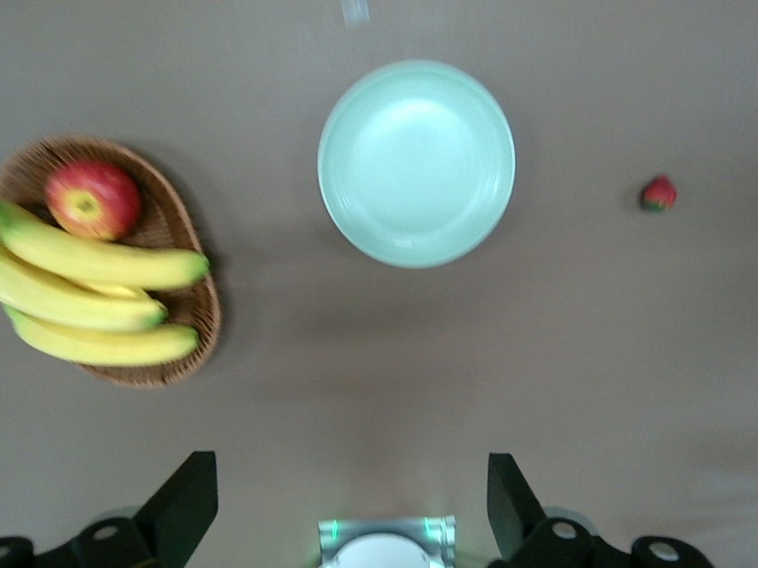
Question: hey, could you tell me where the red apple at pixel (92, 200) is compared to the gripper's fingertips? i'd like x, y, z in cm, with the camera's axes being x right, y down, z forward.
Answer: (-25.7, -14.4, 25.5)

